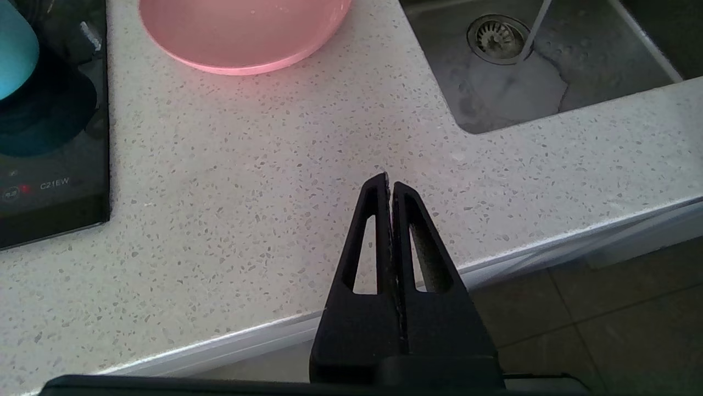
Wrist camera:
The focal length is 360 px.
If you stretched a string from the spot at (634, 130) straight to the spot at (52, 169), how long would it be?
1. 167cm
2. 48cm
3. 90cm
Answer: 2
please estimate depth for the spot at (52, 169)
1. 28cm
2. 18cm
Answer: 1
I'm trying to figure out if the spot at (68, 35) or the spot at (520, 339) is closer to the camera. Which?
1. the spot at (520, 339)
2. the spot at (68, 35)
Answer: 2
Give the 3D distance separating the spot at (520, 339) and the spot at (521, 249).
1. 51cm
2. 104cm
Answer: 2
